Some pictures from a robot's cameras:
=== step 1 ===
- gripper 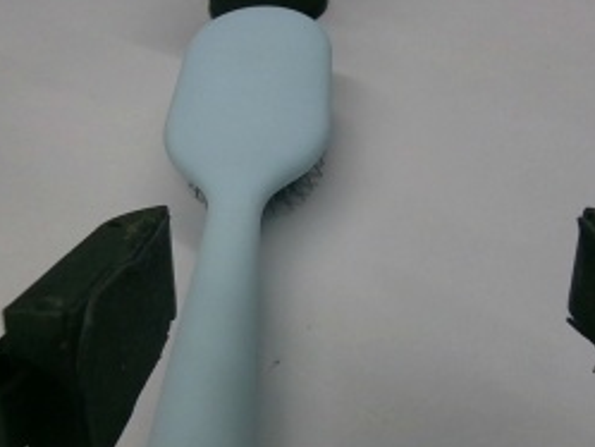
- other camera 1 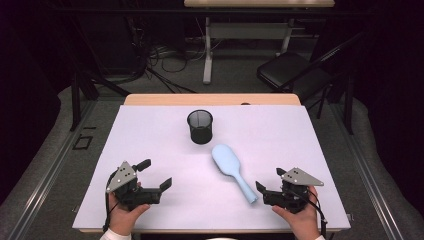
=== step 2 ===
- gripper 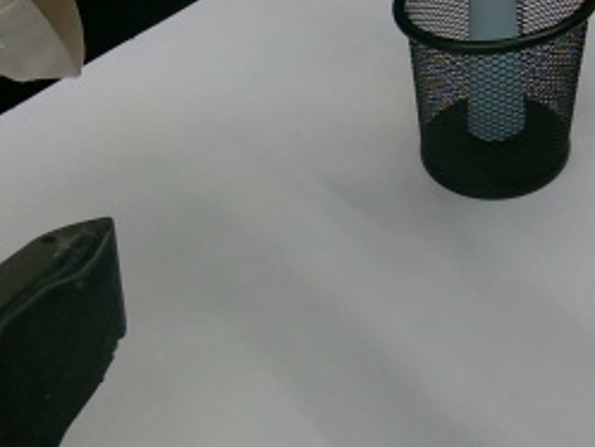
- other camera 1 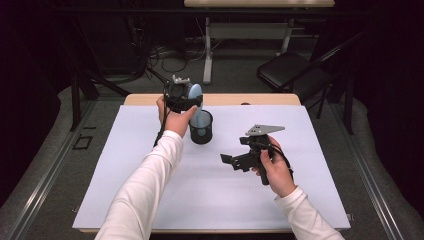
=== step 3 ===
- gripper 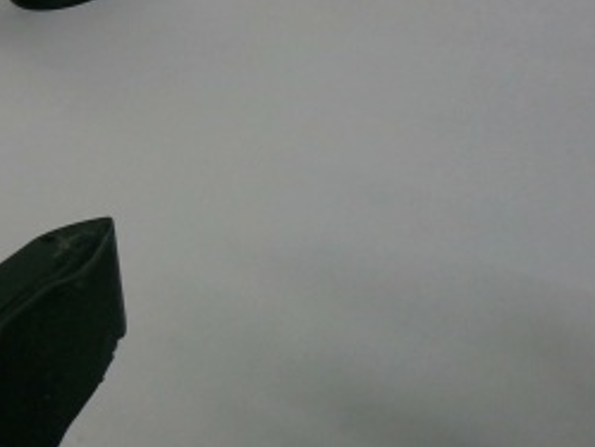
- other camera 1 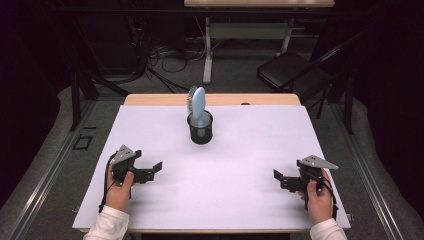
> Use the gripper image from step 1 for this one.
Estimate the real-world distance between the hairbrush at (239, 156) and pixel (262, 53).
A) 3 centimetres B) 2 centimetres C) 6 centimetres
C
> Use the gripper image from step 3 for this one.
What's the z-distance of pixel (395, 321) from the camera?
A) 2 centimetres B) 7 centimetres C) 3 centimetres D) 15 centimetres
D
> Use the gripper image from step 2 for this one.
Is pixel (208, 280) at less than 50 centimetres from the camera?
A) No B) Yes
B
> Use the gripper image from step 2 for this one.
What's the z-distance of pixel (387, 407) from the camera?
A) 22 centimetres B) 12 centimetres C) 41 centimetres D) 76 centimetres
A
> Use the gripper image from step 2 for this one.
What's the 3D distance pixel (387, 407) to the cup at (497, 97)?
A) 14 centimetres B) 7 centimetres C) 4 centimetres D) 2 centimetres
A
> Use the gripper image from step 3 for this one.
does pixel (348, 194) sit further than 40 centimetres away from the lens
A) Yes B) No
B
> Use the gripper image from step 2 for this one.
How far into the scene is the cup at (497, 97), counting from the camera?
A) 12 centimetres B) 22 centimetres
B
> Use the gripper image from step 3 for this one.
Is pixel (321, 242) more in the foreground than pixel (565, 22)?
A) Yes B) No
A
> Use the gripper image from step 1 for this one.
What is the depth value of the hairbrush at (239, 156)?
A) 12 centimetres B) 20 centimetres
B
